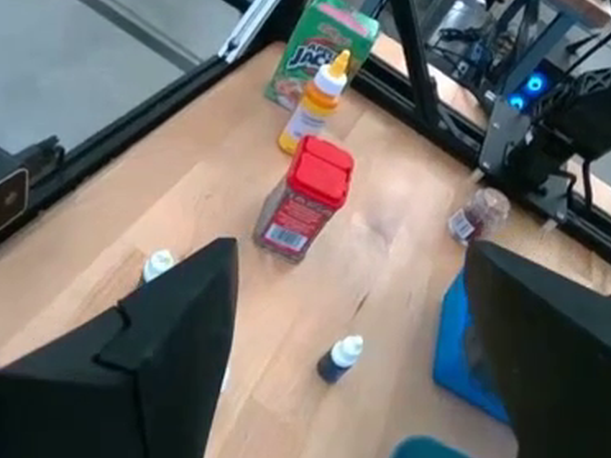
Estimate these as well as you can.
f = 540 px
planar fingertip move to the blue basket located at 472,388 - Right: 11.4 cm, then down: 23.8 cm
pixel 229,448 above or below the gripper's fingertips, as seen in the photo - Below
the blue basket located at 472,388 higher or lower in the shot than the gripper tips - Lower
